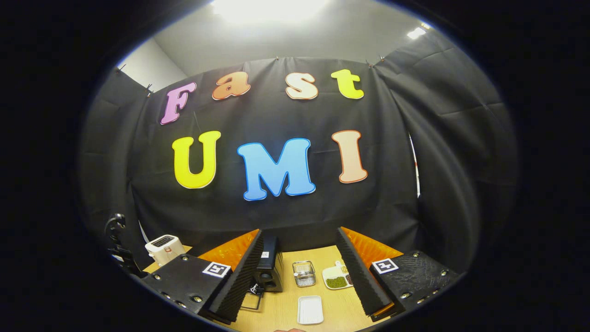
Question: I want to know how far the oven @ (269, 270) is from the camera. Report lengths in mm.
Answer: About 324 mm

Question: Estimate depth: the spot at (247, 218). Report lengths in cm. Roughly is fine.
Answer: About 66 cm

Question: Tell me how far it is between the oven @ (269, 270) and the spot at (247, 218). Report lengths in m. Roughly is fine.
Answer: About 0.37 m

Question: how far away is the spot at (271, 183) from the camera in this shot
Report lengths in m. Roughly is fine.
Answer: About 0.69 m

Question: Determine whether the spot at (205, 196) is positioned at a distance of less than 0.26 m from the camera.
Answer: No

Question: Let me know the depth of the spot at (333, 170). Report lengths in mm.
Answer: About 724 mm

